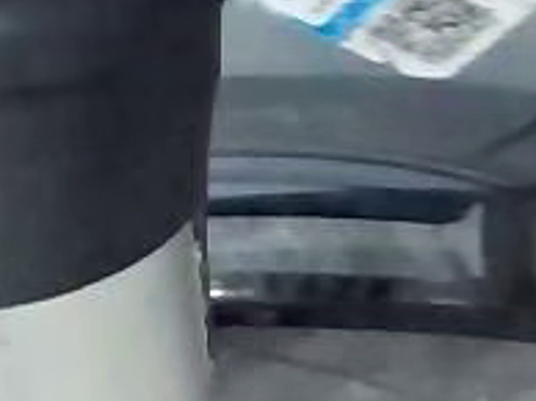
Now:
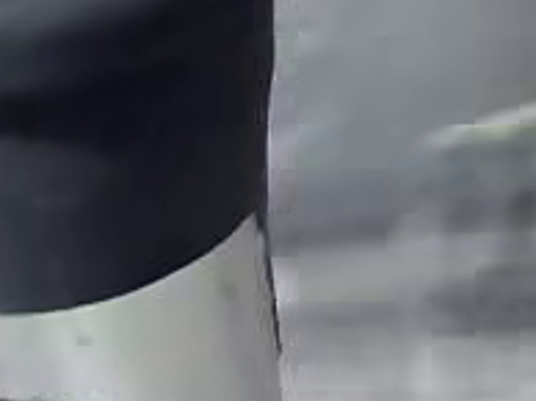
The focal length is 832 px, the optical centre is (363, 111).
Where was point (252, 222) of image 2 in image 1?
on the gripper
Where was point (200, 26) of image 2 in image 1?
on the gripper
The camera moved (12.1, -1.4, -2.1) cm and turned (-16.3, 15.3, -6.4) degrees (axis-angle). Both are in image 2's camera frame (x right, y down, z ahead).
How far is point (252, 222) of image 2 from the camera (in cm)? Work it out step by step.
In image 1: it moves with the camera, so can't triangulate
Depth by eye ≈ 7.8 cm
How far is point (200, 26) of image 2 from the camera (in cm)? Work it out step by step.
In image 1: it moves with the camera, so can't triangulate
Depth by eye ≈ 6.0 cm
